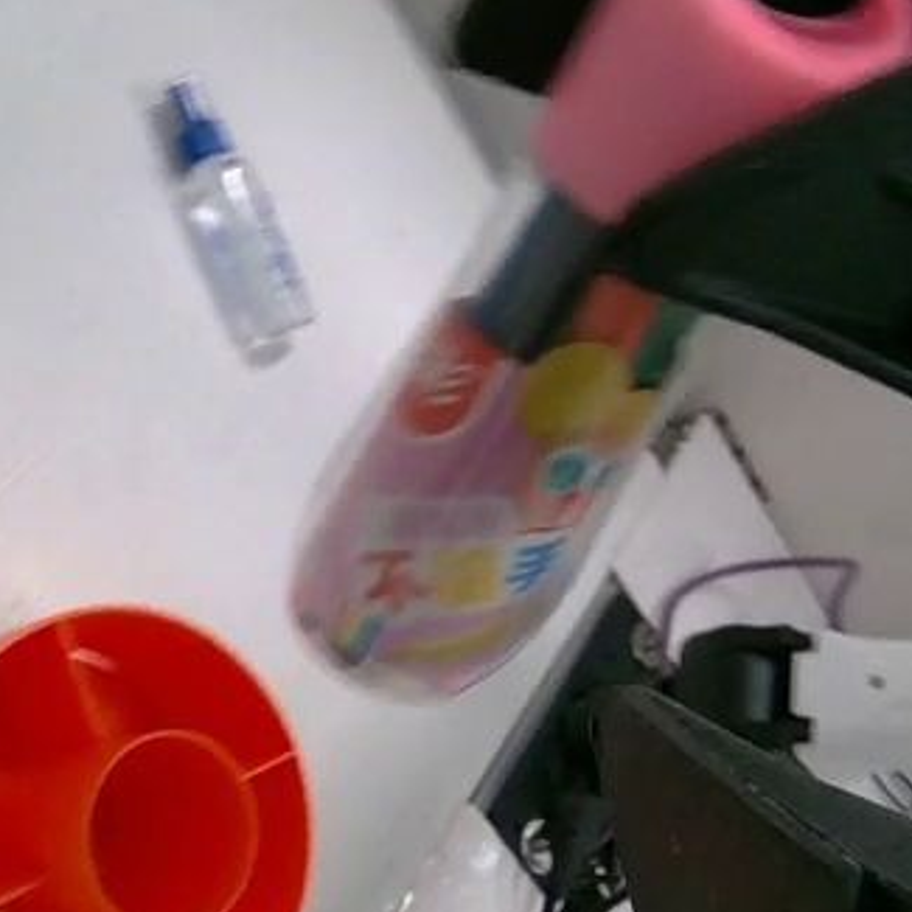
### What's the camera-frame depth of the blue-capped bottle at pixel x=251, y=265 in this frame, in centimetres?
roughly 55.8 centimetres

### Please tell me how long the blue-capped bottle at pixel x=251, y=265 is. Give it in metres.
roughly 0.131 metres

